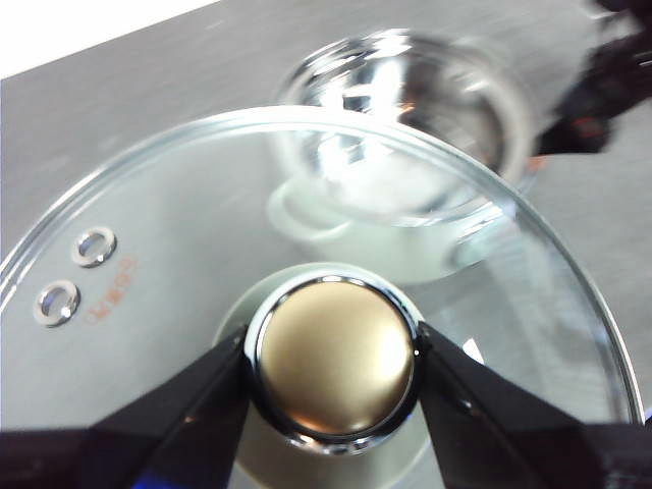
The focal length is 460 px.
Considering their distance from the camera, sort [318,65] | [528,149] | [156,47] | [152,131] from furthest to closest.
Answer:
[156,47], [152,131], [318,65], [528,149]

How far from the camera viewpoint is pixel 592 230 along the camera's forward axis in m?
0.520

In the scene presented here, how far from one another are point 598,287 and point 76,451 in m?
0.530

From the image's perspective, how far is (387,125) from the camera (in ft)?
0.642

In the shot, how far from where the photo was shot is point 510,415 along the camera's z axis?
0.267 ft

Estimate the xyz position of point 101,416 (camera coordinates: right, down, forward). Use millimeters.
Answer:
(-179, 132, 359)

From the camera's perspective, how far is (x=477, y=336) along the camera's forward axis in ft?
1.487

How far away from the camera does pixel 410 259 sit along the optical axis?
16.72 inches

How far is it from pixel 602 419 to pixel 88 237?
10.21 inches

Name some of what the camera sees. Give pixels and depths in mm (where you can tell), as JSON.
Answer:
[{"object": "open pot", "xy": [448, 97], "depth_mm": 505}, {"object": "lid", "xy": [306, 234]}, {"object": "knob", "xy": [334, 357], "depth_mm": 106}]

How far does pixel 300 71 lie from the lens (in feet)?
1.502

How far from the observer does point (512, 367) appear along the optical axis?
1.441 feet

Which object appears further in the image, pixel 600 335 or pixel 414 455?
pixel 600 335

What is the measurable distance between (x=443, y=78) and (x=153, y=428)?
48.7cm

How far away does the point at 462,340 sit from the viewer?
0.451 meters

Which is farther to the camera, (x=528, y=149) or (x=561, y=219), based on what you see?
(x=561, y=219)

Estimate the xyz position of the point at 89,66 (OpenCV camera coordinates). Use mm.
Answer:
(-355, -260, 675)

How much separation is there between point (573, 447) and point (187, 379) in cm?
7.1
